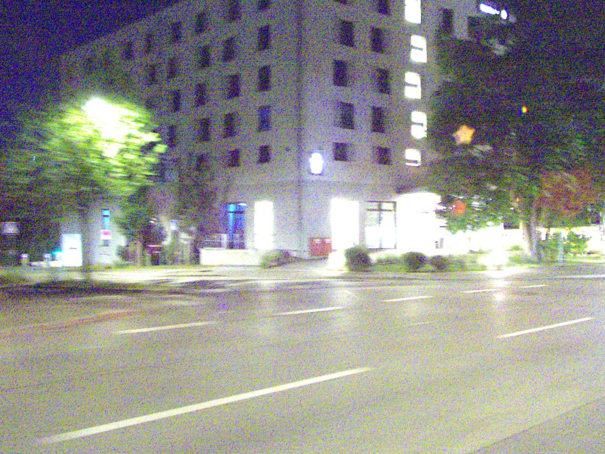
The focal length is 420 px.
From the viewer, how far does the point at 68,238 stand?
4452 cm

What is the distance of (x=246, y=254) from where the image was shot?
28537 millimetres

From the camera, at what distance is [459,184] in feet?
66.6

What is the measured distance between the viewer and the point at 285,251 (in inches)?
1047

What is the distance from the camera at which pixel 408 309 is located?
27.4 ft

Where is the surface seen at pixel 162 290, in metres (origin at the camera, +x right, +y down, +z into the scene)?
(-4.14, 1.80, 12.14)

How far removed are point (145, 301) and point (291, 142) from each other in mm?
21141

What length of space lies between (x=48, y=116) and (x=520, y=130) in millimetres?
18829

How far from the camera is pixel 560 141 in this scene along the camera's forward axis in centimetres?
1688

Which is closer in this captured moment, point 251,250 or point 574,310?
point 574,310

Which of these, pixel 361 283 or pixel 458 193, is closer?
pixel 361 283

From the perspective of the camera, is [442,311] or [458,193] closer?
[442,311]

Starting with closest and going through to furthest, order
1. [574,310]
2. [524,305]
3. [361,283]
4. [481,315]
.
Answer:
[481,315] < [574,310] < [524,305] < [361,283]

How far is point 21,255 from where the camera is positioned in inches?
1768

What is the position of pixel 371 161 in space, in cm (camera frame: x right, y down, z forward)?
(502, -461, 3131)

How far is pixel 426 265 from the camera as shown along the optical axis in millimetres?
20299

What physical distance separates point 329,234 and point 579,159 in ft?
48.8

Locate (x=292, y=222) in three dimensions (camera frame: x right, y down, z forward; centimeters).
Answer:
(-73, -30, 2900)

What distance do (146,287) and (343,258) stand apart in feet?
36.0

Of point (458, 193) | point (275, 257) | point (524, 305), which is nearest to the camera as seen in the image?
point (524, 305)

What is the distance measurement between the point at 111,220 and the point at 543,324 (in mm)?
39292

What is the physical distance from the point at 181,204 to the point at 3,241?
28.6 m

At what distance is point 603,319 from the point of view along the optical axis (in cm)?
777
